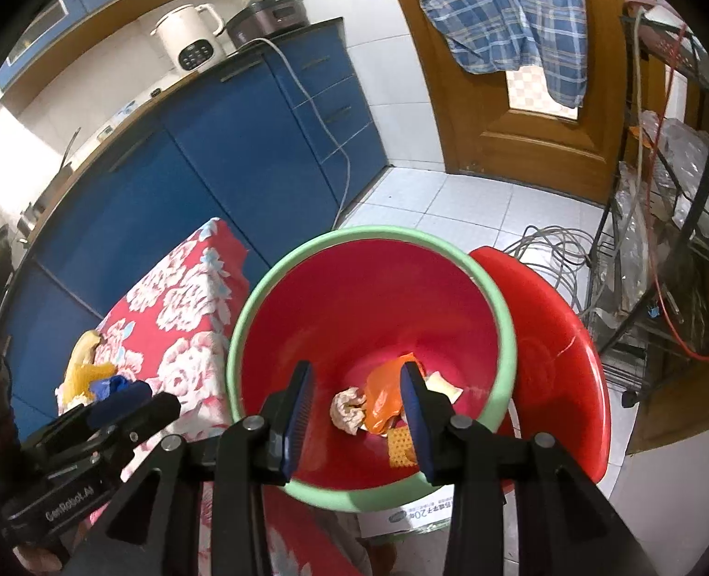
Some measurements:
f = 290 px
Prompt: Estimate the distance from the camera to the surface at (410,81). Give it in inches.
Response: around 34.1 in

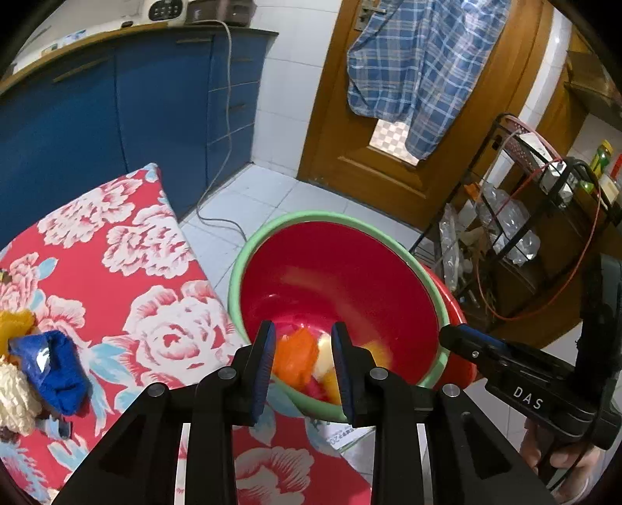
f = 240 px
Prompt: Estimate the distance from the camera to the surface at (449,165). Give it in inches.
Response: around 35.0 in

